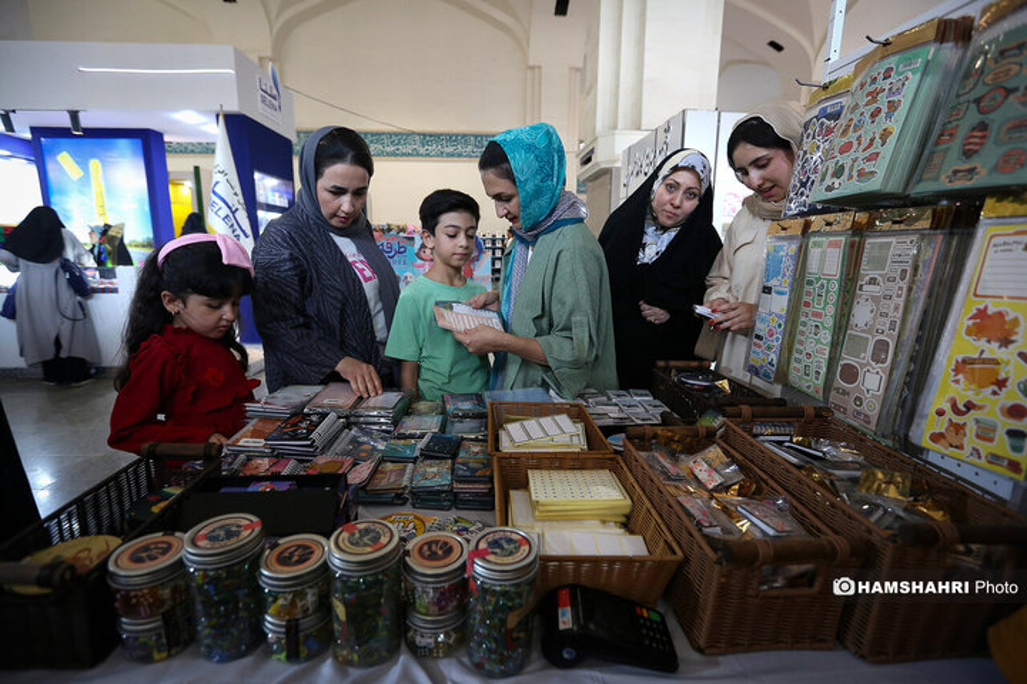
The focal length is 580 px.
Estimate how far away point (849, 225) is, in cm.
87.2
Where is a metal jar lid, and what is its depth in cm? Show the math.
Location: (224, 540)
Endpoints: (186, 553), (263, 527)
Size in the image = sqrt((263 - 186)^2 + (553 - 527)^2) = 81 px
Actual size: about 8.1 cm
Depth = focal length * actual size / size in the image = 580 * 8.1 / 81 = 58.0 cm
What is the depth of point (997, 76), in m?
0.660
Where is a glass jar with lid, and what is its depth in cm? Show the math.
Location: (501, 600)
Endpoints: (497, 676), (505, 527)
Size in the image = sqrt((505 - 497)^2 + (676 - 527)^2) = 149 px
Actual size: about 14.5 cm
Depth = focal length * actual size / size in the image = 580 * 14.5 / 149 = 56.4 cm
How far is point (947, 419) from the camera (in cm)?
70.2
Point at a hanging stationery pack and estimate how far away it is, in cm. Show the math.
Location: (883, 311)
Endpoints: (852, 422), (915, 208)
Size in the image = sqrt((915 - 852)^2 + (422 - 208)^2) = 223 px
Actual size: about 30.8 cm
Depth = focal length * actual size / size in the image = 580 * 30.8 / 223 = 80.1 cm
